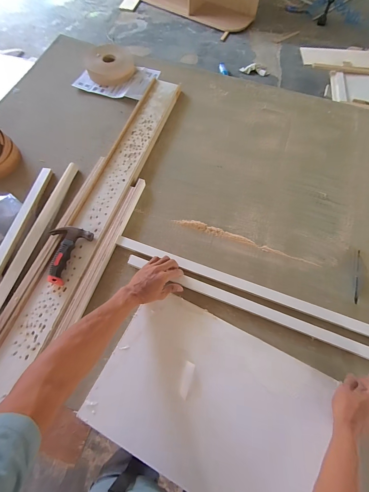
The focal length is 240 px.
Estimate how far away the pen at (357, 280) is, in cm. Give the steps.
Edges: (358, 250), (356, 304)
Real span parallel to the image plane ≈ 15.0 cm
Span in the image = √((358 − 356)² + (304 − 250)²) = 54 px
Depth = focal length × real span / span in the image = 240 × 15.0 / 54 = 66.7 cm
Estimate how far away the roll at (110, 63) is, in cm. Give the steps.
Edges: (85, 66), (135, 66)
Real span parallel to the image plane ≈ 19.9 cm
Span in the image = 135 − 85 = 50 px
Depth = focal length × real span / span in the image = 240 × 19.9 / 50 = 95.5 cm
